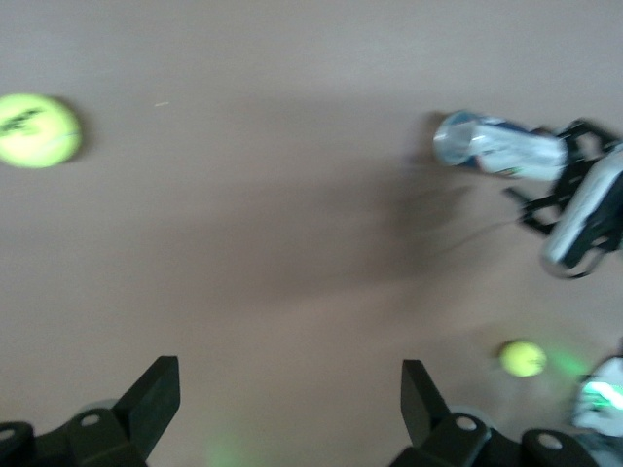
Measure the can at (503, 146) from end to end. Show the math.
Physical size ≈ 16.9 cm
Edge pixels: (435, 133), (566, 159)
Size in pixels = √((566 - 435)² + (159 - 133)²) = 134 px
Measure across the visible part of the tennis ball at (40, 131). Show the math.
Physical size ≈ 6.6 cm
Edge pixels: (40, 95), (40, 167)
Size in pixels = 167 - 95 = 72 px
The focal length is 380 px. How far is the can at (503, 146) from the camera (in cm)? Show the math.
Depth = focal length × physical size / size in pixels = 380 × 16.9 / 134 = 47.9 cm
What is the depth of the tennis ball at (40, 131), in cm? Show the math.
Depth = focal length × physical size / size in pixels = 380 × 6.6 / 72 = 34.8 cm
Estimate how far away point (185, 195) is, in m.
0.456
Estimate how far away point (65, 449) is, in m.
0.098
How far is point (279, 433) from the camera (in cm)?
65.1
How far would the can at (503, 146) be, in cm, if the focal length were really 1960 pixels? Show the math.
Depth = focal length × physical size / size in pixels = 1960 × 16.9 / 134 = 247.2 cm
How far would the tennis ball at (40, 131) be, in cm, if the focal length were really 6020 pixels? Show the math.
Depth = focal length × physical size / size in pixels = 6020 × 6.6 / 72 = 551.8 cm
